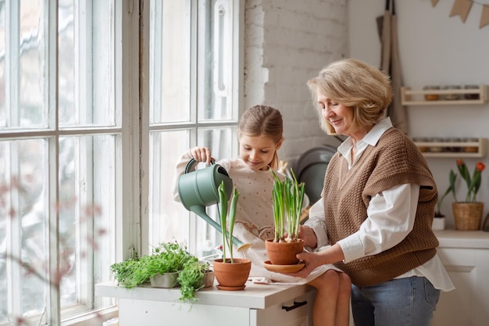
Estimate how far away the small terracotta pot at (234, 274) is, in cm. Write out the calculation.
Edges: (212, 266), (251, 266)
True size ≈ 12.1 cm
Apparent size = 251 − 212 = 39 px
Focal length ≈ 740 px
Distance = focal length × true size / apparent size = 740 × 12.1 / 39 = 229.6 cm
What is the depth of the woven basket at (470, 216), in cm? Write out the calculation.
Edges: (452, 211), (483, 211)
True size ≈ 17.2 cm
Apparent size = 483 − 452 = 31 px
Distance = focal length × true size / apparent size = 740 × 17.2 / 31 = 410.6 cm
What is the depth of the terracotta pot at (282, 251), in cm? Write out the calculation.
Edges: (266, 250), (303, 250)
True size ≈ 11.6 cm
Apparent size = 303 − 266 = 37 px
Distance = focal length × true size / apparent size = 740 × 11.6 / 37 = 232.0 cm
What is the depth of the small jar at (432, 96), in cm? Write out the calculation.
Edges: (423, 88), (440, 88)
True size ≈ 9.8 cm
Apparent size = 440 − 423 = 17 px
Distance = focal length × true size / apparent size = 740 × 9.8 / 17 = 426.6 cm
